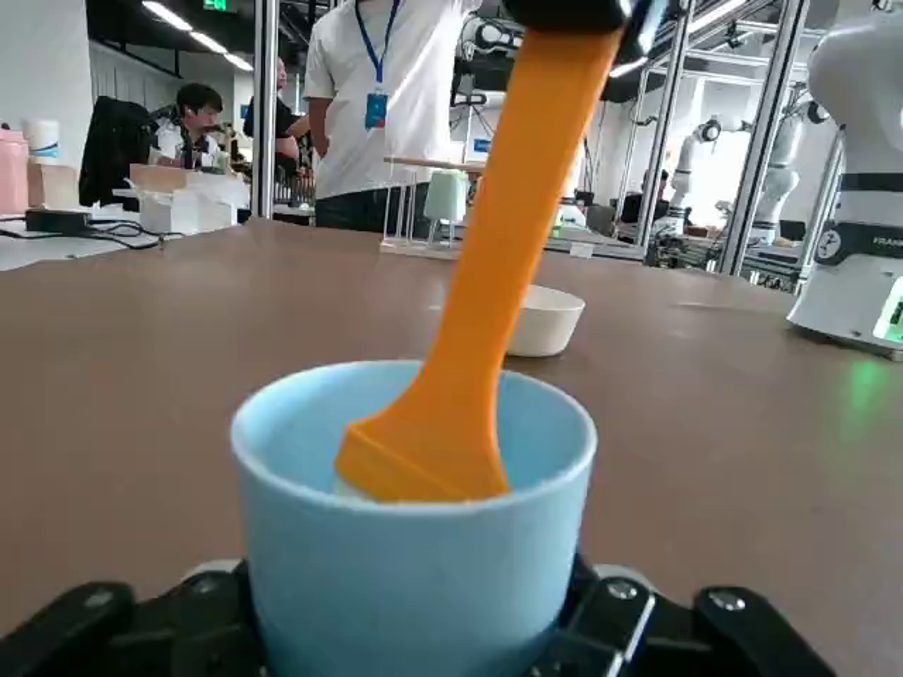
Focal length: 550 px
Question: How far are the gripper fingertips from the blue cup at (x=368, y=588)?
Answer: 8.0 centimetres

